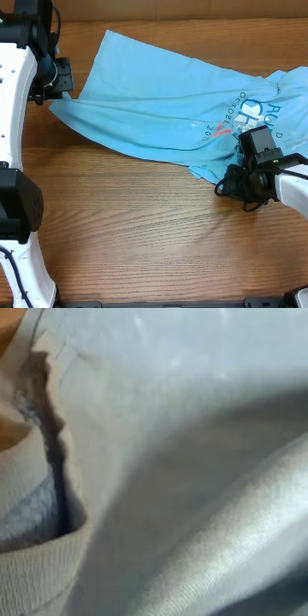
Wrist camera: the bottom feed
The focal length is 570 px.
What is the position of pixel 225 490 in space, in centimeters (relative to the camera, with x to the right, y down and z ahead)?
(3.1, 1.4, 28.4)

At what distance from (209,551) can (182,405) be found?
71 millimetres

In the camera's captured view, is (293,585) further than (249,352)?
Yes

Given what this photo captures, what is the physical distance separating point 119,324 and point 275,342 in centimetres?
6.9

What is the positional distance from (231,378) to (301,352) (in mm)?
32

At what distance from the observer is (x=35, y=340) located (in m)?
0.241

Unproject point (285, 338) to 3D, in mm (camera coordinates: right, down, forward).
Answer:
(55, -54, 271)

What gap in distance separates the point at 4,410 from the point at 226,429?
102mm

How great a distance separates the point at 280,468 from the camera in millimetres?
282

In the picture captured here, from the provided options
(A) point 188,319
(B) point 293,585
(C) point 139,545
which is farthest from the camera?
(B) point 293,585

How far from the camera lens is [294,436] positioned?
0.286 metres

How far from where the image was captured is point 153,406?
10.41 inches

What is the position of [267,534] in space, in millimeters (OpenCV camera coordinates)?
(50, 34, 287)

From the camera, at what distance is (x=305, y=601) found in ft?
1.014

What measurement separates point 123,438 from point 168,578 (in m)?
0.071

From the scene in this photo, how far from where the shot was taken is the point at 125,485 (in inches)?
10.77

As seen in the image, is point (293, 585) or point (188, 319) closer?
point (188, 319)

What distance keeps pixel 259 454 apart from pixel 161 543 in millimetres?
61

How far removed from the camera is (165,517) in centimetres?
28.1

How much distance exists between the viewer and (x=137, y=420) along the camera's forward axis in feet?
0.869

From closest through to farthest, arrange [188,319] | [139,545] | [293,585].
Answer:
[188,319]
[139,545]
[293,585]

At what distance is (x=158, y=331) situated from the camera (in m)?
0.256
